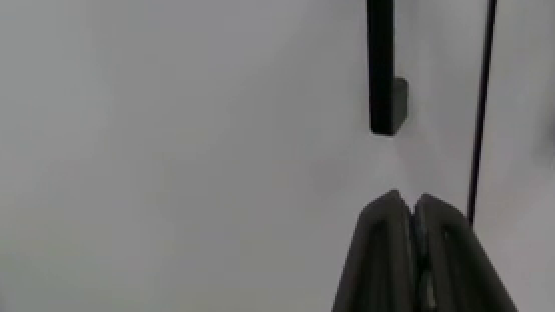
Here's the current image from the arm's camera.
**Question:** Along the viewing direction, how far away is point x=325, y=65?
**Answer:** 29.8 cm

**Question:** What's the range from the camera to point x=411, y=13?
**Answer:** 26.7 cm

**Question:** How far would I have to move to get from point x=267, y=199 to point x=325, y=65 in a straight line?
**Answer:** 9.1 cm

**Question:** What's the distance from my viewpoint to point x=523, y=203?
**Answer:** 28.8 cm

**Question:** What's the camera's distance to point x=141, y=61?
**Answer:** 34.4 cm

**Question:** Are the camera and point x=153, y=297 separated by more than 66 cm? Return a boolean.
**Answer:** False

